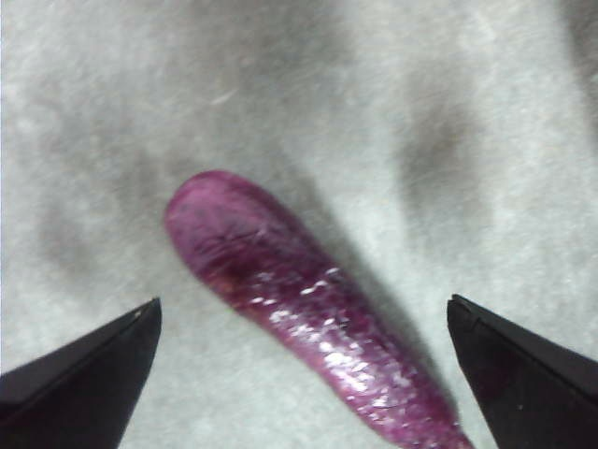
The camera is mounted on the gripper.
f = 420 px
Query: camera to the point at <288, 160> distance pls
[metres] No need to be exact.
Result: 0.17 metres
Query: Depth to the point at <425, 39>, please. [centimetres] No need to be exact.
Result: 17 centimetres
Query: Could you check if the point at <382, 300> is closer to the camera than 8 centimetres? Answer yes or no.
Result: no
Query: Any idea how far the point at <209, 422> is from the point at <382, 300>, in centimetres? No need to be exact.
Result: 9 centimetres
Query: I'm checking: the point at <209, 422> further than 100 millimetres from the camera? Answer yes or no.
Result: yes
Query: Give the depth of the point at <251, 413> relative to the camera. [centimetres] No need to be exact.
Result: 18 centimetres
